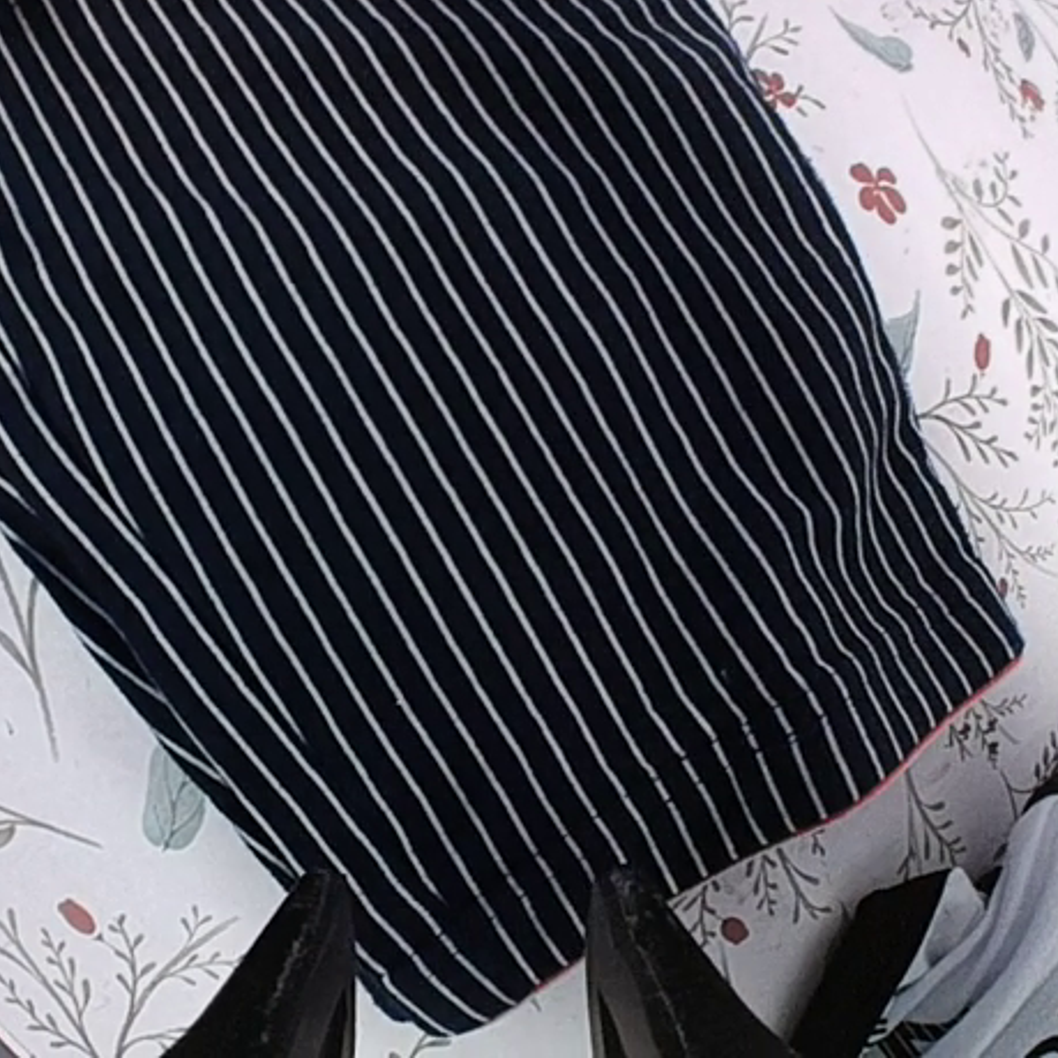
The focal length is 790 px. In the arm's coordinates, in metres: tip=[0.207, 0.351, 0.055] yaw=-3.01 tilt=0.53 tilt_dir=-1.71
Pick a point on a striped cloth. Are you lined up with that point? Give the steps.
Striped cloth: at (388, 326)
Where the gripper would land: (433, 806)
Gap right in the picture ≈ -0.007 m
Gap up in the picture ≈ 0.087 m
Picture right, in the arm's axes = (cos(yaw), sin(yaw)) = (cos(-3.01), sin(-3.01)) = (-0.991, -0.131)
Picture up, in the arm's axes = (-sin(yaw), cos(yaw)) = (0.131, -0.991)
Move = gap right · picture right + gap up · picture up = -0.007 · (-0.991, -0.131) + 0.087 · (0.131, -0.991) = (0.018, -0.085) m
Goal = tip + move = (0.207, 0.351) + (0.018, -0.085) = (0.225, 0.266) m
Distance to move = √(0.018² + (-0.085)²) = 0.087 m
Lined up (within 0.02 m)? 0.087 ≥ 0.02, so no
